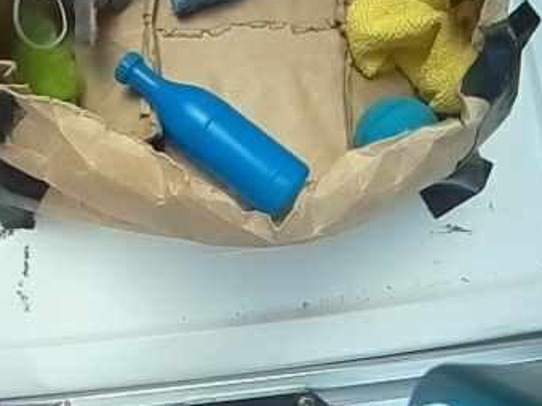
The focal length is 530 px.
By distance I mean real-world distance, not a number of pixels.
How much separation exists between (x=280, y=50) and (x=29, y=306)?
0.653ft

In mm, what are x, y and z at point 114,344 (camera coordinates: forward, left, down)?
(274, 84, 76)

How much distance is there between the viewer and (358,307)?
29.3 cm

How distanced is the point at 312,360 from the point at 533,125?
0.607ft

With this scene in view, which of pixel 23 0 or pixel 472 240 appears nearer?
pixel 23 0

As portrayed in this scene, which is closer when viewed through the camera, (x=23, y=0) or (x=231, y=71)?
(x=23, y=0)

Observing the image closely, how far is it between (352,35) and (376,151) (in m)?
0.12

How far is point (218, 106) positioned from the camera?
0.26 meters

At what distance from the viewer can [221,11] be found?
11.82 inches

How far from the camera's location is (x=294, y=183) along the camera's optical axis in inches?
10.27

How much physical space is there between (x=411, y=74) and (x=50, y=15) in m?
0.19

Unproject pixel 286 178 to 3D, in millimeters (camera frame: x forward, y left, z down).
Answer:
(260, -8, -12)

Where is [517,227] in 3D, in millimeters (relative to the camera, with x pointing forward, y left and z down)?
(310, -137, 14)

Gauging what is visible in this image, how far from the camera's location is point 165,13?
0.30 m

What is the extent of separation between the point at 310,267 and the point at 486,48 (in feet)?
0.48

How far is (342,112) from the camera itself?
298mm

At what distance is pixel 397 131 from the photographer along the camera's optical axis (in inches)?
10.10

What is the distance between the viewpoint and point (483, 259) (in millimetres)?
304

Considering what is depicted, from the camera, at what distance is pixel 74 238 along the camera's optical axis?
280 mm

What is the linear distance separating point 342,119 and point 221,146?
0.249 feet
